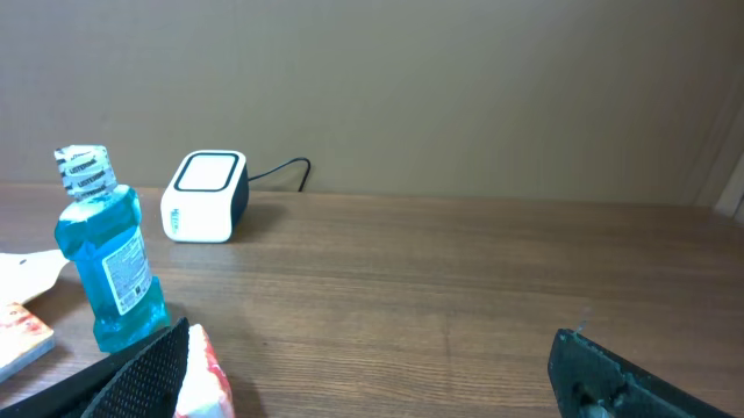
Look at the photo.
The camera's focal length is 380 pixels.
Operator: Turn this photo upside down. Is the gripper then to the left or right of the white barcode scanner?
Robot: left
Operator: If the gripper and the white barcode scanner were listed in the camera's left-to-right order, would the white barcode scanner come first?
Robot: yes
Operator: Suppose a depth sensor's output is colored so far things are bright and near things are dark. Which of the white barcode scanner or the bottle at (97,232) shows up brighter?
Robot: the white barcode scanner
